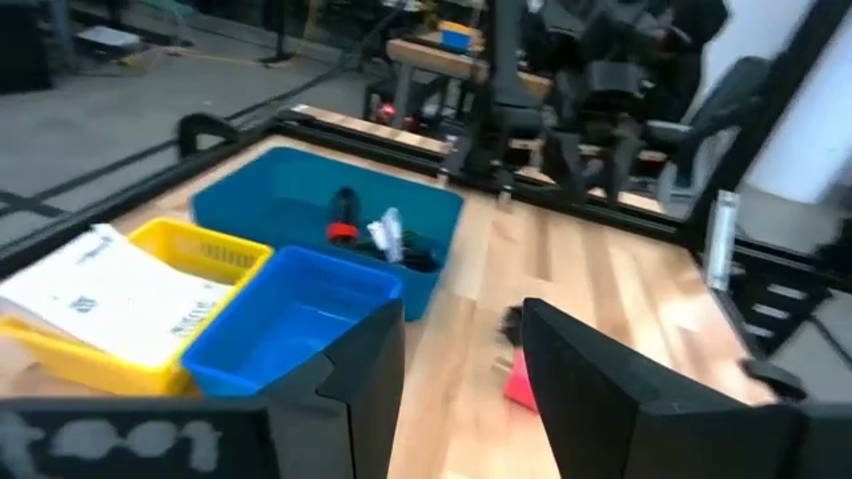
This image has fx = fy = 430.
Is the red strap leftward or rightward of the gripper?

left

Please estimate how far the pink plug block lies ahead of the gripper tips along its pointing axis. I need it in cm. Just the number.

20.0

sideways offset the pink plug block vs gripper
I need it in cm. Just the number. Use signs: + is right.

6.5

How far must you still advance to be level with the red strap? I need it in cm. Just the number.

34.3

